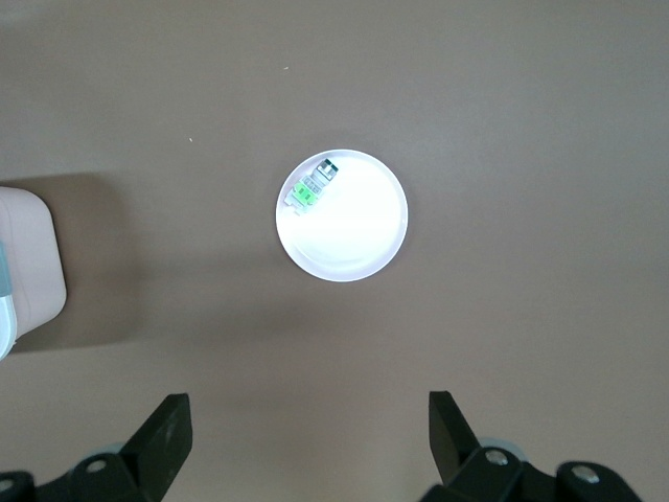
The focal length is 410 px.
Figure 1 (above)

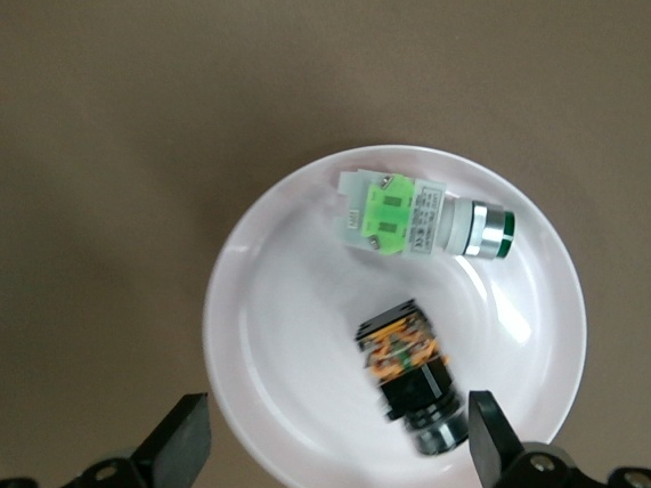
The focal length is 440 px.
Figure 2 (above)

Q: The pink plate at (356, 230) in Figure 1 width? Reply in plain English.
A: Around 18.6 cm across.
